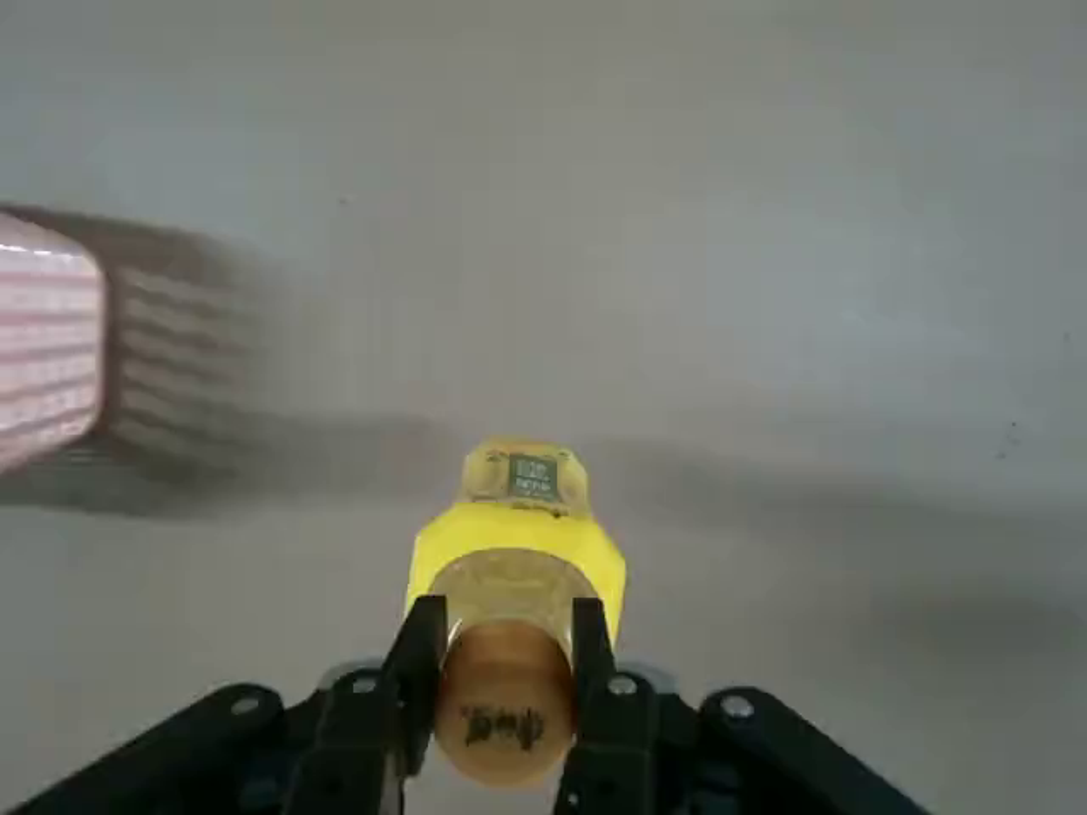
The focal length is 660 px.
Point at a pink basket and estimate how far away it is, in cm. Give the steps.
Pixel: (51, 279)
Opposite edges: (52, 233), (52, 449)
Size in pixels = 449 - 233 = 216 px
True size ≈ 15.4 cm
Distance from the camera = focal length · true size / size in pixels = 660 · 15.4 / 216 = 47.1 cm
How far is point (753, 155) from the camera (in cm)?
49.3
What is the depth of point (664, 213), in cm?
49.5
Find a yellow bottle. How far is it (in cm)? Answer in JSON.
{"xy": [518, 547], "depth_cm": 17.9}
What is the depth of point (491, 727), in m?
0.132
